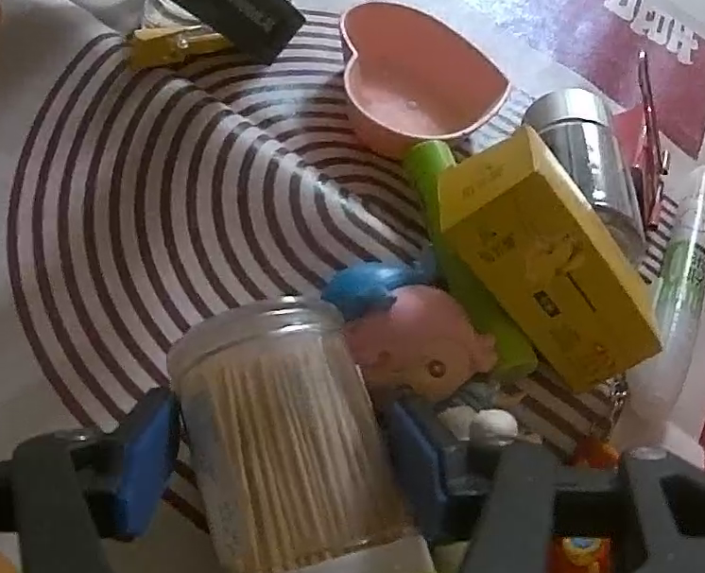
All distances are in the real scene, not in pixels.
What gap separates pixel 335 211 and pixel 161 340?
72 millimetres

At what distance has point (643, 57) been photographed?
0.345 meters

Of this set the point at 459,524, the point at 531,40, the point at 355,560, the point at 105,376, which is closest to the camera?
the point at 459,524

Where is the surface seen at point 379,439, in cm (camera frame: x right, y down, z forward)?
(0.5, 2.8, 12.9)

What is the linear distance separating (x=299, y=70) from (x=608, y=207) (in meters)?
0.128

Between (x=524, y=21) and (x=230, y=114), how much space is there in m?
0.176

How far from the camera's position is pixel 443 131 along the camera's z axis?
266 mm

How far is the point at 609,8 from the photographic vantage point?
0.366 m

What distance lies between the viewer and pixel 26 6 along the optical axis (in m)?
0.241

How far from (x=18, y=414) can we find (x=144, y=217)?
0.072 meters

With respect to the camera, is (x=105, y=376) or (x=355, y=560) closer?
(x=355, y=560)

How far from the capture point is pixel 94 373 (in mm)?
181

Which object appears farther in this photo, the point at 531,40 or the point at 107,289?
the point at 531,40

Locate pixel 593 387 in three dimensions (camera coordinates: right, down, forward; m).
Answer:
(0.077, 0.032, 0.213)

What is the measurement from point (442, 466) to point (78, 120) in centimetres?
17.8

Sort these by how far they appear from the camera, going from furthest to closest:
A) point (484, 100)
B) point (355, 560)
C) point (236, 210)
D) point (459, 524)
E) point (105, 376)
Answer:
point (484, 100) > point (236, 210) > point (105, 376) > point (355, 560) > point (459, 524)

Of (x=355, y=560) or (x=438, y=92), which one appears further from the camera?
(x=438, y=92)

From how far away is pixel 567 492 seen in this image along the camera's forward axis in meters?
0.091

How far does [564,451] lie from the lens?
0.201 metres

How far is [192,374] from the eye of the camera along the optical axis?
0.133 meters

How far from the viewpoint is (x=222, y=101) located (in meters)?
0.243

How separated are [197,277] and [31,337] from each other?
0.170 feet

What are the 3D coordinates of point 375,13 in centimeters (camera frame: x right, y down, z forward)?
(1.1, -10.8, 26.6)
